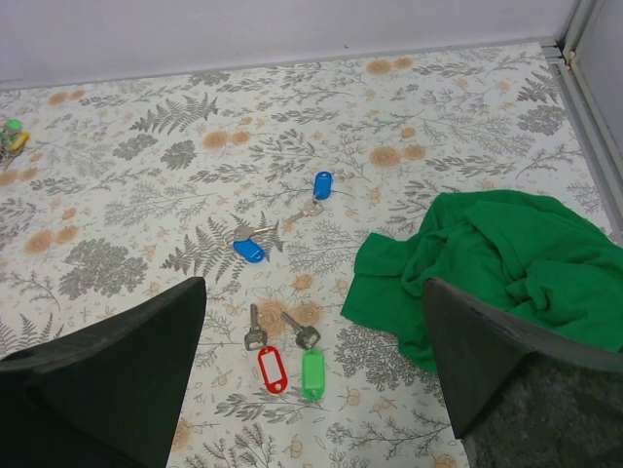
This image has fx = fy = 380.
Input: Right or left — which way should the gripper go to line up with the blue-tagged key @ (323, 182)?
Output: right
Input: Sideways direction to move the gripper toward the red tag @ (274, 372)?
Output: left
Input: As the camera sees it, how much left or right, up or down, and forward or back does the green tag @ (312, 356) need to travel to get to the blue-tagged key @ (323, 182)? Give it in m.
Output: 0.013 meters to the right, 0.190 meters up and 0.118 meters forward
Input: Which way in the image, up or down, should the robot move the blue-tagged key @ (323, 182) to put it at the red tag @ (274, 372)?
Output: down
